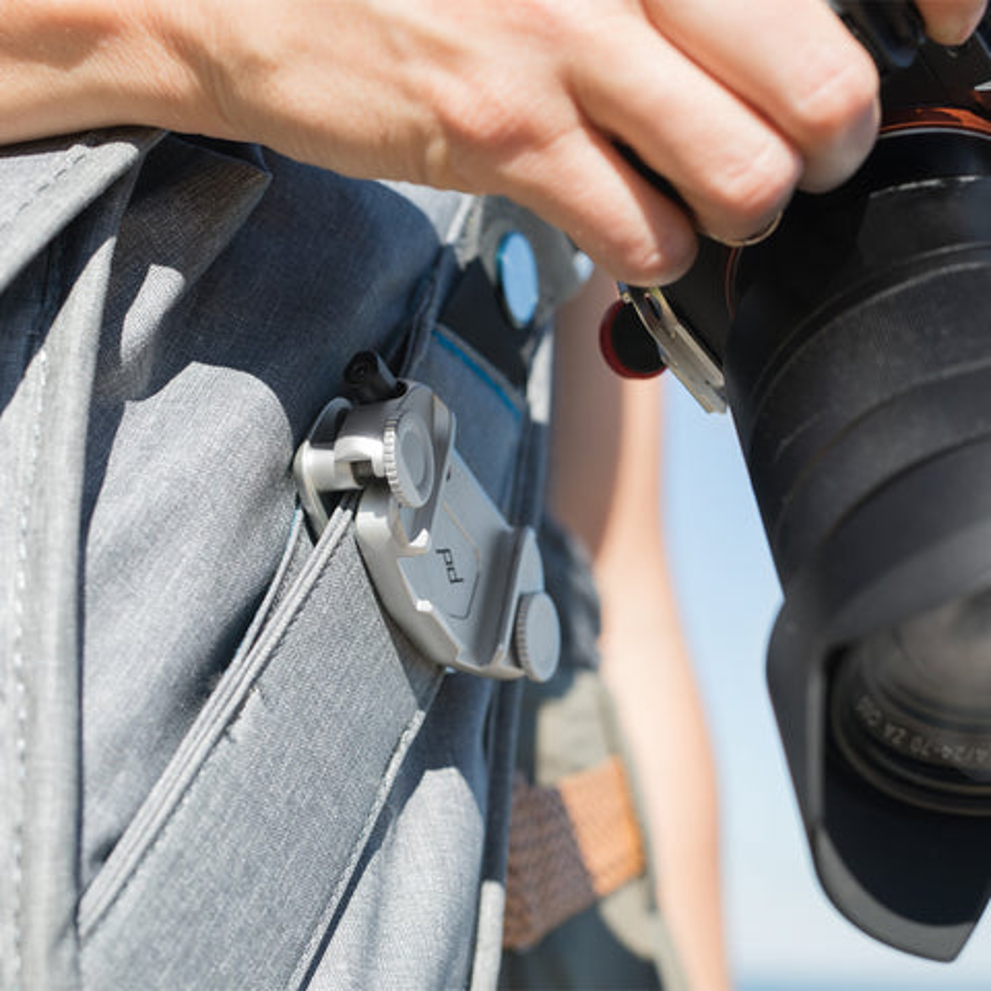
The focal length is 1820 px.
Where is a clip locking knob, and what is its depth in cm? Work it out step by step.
Pixel: (537, 636)
Endpoints: (535, 593), (539, 680)
Span in pixels = √((539 - 535)² + (680 - 593)²) = 87 px
Real span ≈ 2.0 cm
Distance from the camera = focal length × real span / span in pixels = 1820 × 2.0 / 87 = 41.8 cm
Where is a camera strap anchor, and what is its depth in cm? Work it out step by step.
Pixel: (432, 535)
Endpoints: (335, 399), (537, 680)
Span in pixels = √((537 - 335)² + (680 - 399)²) = 346 px
Real span ≈ 7.3 cm
Distance from the camera = focal length × real span / span in pixels = 1820 × 7.3 / 346 = 38.4 cm
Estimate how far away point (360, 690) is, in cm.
37.3
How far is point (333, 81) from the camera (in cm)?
32.4
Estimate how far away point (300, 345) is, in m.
0.382
